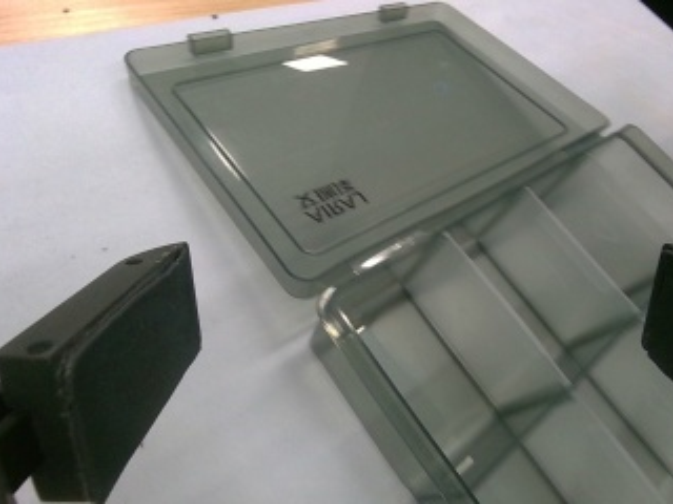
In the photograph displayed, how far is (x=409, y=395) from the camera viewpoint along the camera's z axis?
164mm

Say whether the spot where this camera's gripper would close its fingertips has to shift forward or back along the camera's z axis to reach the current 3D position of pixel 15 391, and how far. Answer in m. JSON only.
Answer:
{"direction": "back", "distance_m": 0.052}

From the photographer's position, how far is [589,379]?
0.609 feet

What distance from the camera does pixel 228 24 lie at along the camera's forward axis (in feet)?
0.789

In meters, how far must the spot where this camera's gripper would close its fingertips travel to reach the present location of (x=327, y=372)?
0.069

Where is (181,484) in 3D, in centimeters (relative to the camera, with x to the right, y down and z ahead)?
(-4.5, 6.8, 13.7)

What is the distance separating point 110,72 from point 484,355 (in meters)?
0.196

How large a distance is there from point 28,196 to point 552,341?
212mm

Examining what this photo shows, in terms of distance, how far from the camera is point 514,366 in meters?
0.152

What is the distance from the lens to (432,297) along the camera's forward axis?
17.3 centimetres

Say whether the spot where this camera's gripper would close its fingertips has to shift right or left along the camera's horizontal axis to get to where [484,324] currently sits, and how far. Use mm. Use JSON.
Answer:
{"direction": "right", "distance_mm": 33}

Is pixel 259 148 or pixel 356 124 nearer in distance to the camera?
pixel 259 148

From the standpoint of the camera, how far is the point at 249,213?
0.615 feet

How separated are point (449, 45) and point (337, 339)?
231mm

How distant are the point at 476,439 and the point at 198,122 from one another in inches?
6.75

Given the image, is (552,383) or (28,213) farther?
(28,213)

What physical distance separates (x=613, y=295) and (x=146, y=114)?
20.2 centimetres

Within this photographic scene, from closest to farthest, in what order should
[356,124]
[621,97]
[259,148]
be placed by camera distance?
[259,148] → [356,124] → [621,97]

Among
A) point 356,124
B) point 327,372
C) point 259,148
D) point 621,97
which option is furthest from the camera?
point 621,97

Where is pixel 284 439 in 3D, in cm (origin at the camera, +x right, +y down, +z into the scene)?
(-1.6, 6.1, 14.9)

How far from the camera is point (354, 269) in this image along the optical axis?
139 mm

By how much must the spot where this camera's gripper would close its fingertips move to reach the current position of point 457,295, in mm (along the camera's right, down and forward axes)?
(25, 13, 50)

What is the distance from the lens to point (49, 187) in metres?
0.172

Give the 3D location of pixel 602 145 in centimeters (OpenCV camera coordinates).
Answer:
(12.7, -5.1, 20.8)

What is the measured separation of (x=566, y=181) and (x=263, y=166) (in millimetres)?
143

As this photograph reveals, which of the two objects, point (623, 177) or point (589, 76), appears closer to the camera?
point (623, 177)

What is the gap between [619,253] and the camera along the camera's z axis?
0.674 ft
